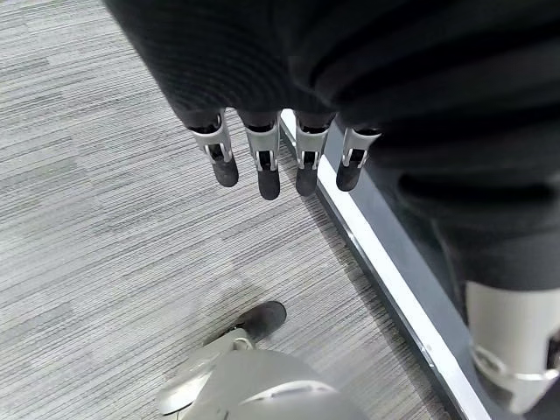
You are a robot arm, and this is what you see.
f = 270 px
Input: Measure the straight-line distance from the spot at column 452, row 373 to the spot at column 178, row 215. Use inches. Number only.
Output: 22.0
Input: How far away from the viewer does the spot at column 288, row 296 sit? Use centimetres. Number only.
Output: 55.5
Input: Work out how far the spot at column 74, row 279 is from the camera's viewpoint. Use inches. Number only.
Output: 19.6
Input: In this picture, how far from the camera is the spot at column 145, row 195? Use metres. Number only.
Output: 0.555
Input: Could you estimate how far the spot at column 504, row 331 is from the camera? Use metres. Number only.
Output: 0.075
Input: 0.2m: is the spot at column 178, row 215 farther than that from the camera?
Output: Yep
